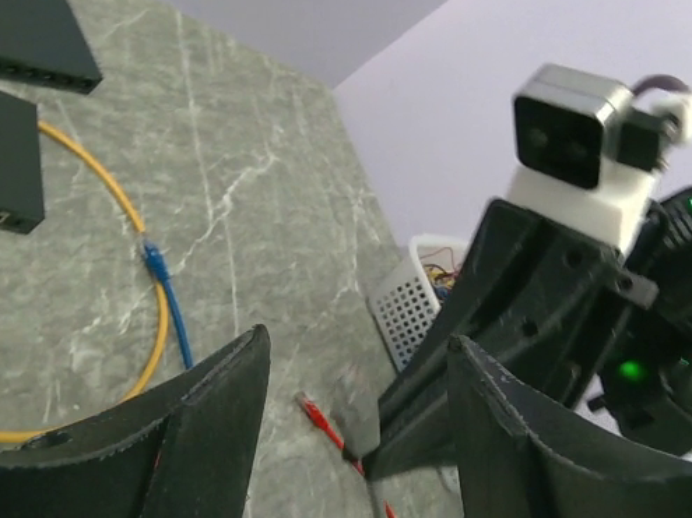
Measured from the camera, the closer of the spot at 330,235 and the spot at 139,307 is the spot at 139,307.
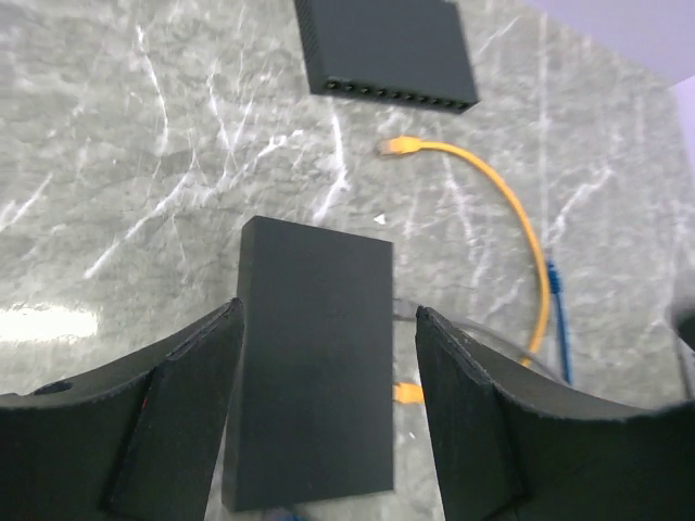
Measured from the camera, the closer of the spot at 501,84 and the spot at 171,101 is the spot at 171,101.
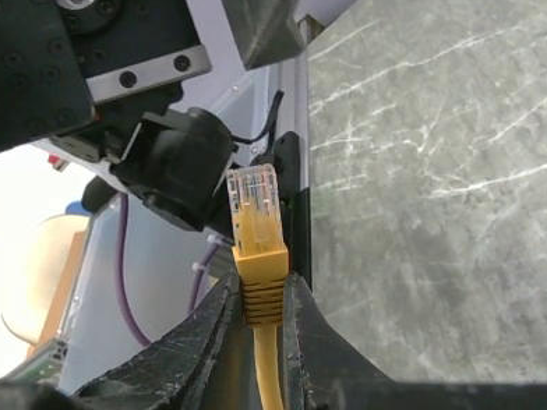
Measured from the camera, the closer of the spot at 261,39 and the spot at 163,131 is the spot at 261,39.
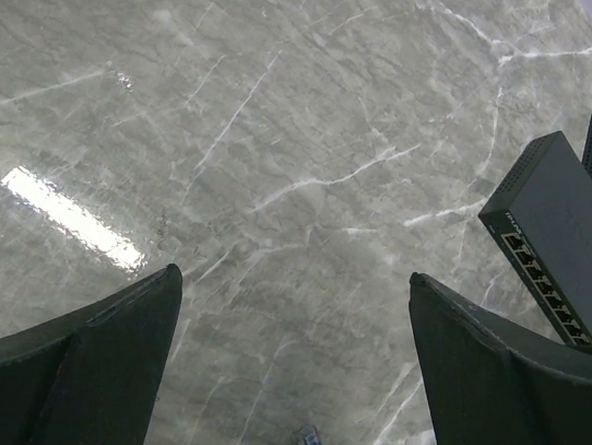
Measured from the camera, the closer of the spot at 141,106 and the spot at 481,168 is the spot at 141,106.
